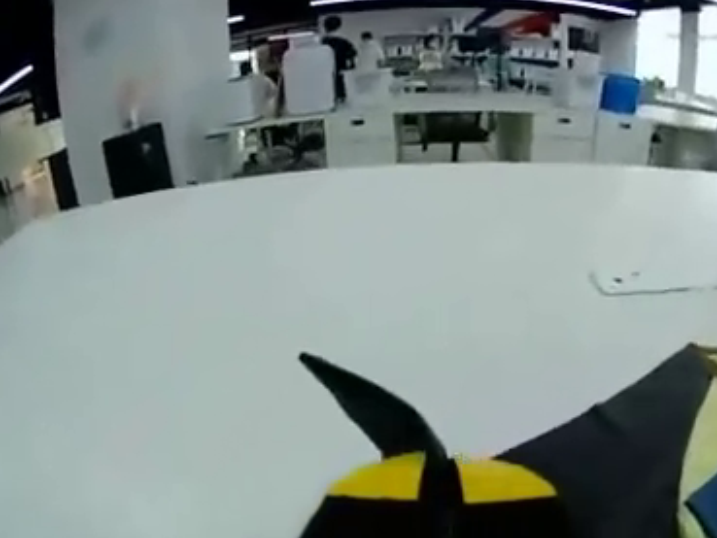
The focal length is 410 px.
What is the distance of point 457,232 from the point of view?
2.006ft

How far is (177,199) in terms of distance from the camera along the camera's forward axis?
101.3 centimetres

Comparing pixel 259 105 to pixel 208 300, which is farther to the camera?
pixel 259 105

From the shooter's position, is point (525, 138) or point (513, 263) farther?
point (525, 138)

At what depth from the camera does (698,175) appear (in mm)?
809

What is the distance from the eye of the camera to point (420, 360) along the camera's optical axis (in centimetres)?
37.0

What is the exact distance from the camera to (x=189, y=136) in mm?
2602

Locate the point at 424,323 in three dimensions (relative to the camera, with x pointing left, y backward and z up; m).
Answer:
(-0.068, -0.419, -0.056)

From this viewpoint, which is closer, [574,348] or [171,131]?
[574,348]

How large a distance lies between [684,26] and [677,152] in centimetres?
394.2

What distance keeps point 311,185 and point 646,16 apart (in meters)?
7.039

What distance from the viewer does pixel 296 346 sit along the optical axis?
41.3 centimetres

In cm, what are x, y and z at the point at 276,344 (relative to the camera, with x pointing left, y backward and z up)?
(8.7, -42.1, -7.8)

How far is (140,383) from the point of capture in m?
0.392

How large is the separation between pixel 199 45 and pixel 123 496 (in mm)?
3147

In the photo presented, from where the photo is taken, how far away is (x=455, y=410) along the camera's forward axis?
12.15 inches

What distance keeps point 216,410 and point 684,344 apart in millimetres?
465
